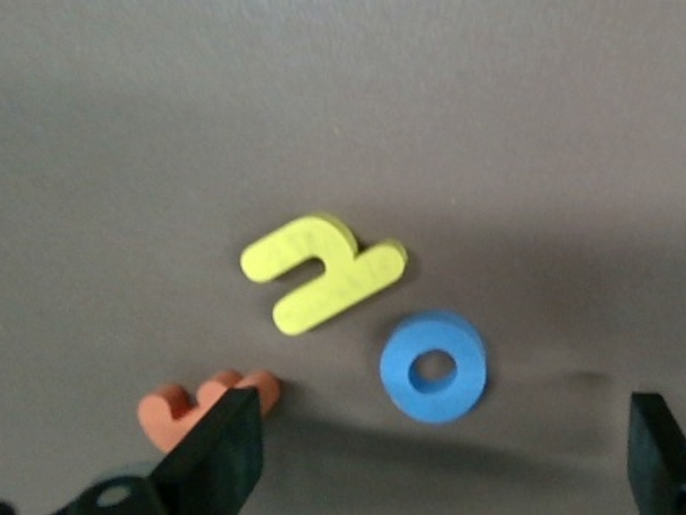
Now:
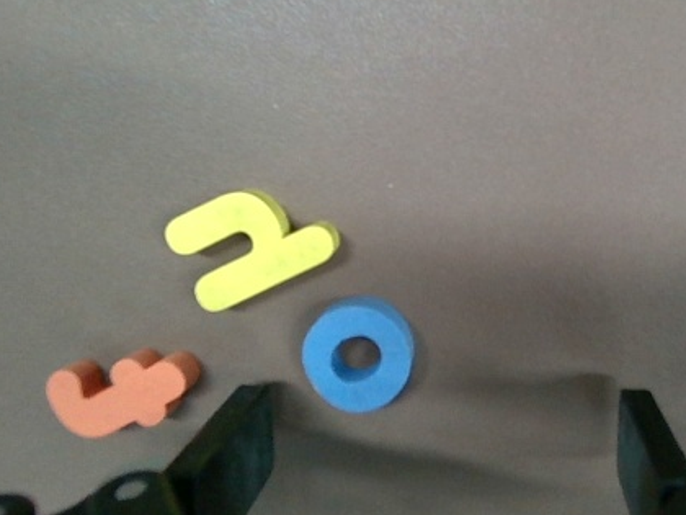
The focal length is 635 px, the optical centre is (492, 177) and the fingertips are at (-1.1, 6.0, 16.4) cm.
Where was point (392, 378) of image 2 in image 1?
[469, 388]
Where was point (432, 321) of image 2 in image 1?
[502, 330]
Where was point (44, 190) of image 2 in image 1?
[121, 227]
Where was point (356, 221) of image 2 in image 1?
[423, 238]
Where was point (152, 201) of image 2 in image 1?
[225, 232]
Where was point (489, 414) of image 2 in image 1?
[562, 417]
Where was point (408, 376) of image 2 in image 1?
[483, 386]
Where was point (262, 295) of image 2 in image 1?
[337, 315]
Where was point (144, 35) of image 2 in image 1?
[205, 70]
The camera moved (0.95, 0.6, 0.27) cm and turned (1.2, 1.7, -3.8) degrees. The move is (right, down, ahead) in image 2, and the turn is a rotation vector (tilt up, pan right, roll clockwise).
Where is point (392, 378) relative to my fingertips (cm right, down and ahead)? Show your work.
Match in image 1: (469, 388)
Lens distortion: small
With the camera's turn undone = (469, 388) rotated by (-1.2, -1.7, 3.8) degrees = (435, 401)
Disparity in x = 435 - 392 = 43 px
Pixels from centre = 435 - 492 = -57 px
Depth = (focal length * move right - pixels from centre * move ahead) / disparity = (635 * 0.95 - (-57) * 0.27) / 43 = (603.25 - (-15.39)) / 43 = 618.64 / 43 = 14.4 cm
Right of the camera = (x - centre x) * depth / focal length = (392 - 492) * 14.4 / 635 = -2.3 cm
Down from the camera = (y - centre y) * depth / focal length = (378 - 177) * 14.4 / 635 = 4.6 cm
Offset = (right, down, depth) - fingertips = (-2.3, 4.6, 14.4) - (-1.1, 6.0, 16.4) = (-1.2, -1.4, -2.0) cm
Between the fingers? maybe
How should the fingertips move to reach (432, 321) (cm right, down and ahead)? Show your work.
Match in image 1: (502, 330)
Lens distortion: small
With the camera's turn undone = (502, 330) rotated by (-1.2, -1.7, 3.8) degrees = (473, 344)
Disparity in x = 473 - 432 = 41 px
Pixels from centre = 473 - 492 = -19 px
Depth = (focal length * move right - pixels from centre * move ahead) / disparity = (635 * 0.95 - (-19) * 0.27) / 41 = (603.25 - (-5.13)) / 41 = 608.38 / 41 = 14.8 cm
Right of the camera = (x - centre x) * depth / focal length = (432 - 492) * 14.8 / 635 = -1.4 cm
Down from the camera = (y - centre y) * depth / focal length = (321 - 177) * 14.8 / 635 = 3.4 cm
Offset = (right, down, depth) - fingertips = (-1.4, 3.4, 14.8) - (-1.1, 6.0, 16.4) = (-0.3, -2.6, -1.6) cm
Between the fingers? no
